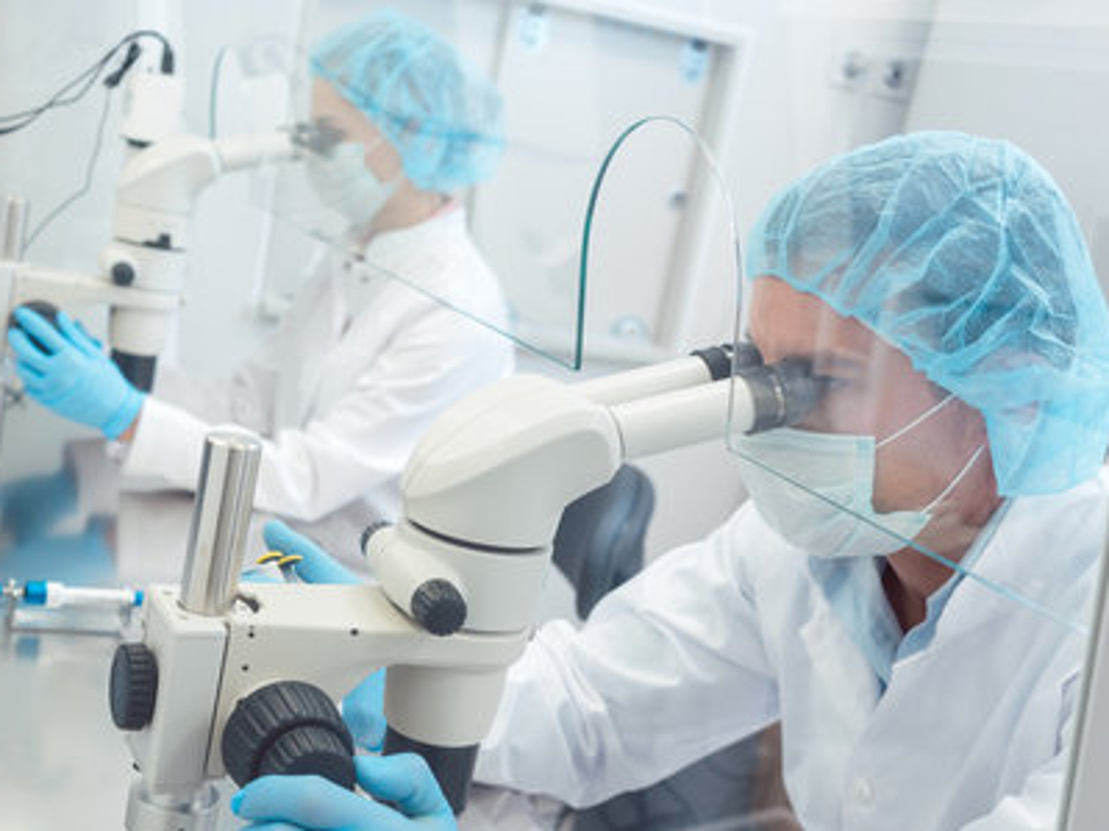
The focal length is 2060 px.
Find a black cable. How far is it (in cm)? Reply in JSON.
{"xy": [40, 109], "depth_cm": 244.3}
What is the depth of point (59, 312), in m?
2.23
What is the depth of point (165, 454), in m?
2.27
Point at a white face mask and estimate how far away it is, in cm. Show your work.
Pixel: (835, 484)
Edges: (740, 471), (932, 509)
Size in pixels = sqrt((932 - 740)**2 + (509 - 471)**2) = 196 px
True size ~ 11.7 cm
Distance = focal length * true size / size in pixels = 2060 * 11.7 / 196 = 123.0 cm
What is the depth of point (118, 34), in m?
2.41
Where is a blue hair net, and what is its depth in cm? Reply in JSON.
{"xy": [963, 290], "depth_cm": 120.1}
